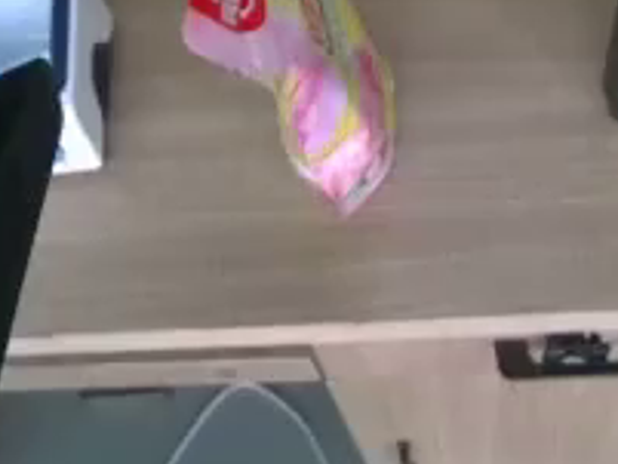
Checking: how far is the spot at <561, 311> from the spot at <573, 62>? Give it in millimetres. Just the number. 156
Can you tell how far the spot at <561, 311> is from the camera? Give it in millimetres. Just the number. 519
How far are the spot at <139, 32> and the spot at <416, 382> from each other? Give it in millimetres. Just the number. 294
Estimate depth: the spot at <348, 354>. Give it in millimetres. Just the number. 625
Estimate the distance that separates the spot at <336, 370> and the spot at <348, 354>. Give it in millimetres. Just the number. 32
